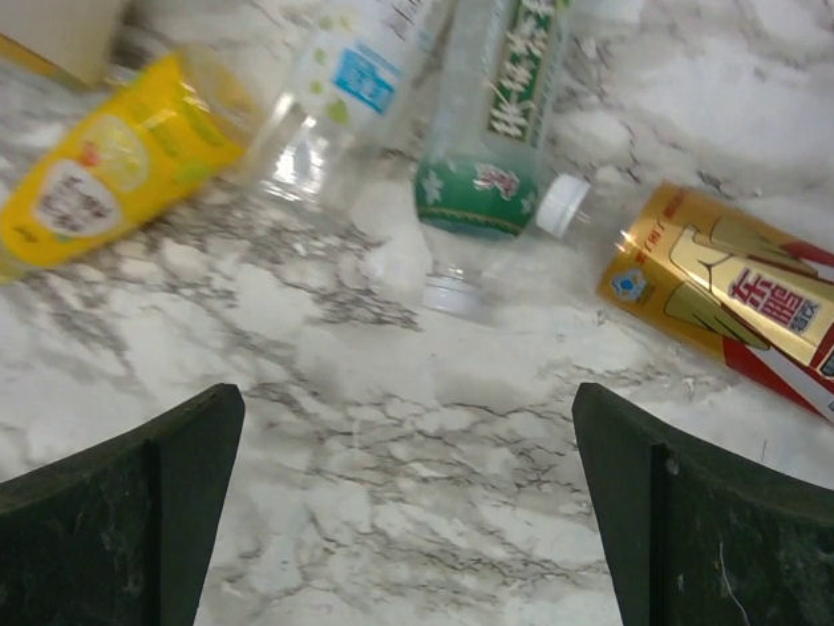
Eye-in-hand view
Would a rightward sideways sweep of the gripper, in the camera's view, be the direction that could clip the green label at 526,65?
Yes.
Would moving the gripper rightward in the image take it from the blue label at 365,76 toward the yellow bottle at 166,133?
No.
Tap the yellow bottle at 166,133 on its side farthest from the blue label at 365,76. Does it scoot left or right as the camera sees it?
Right.
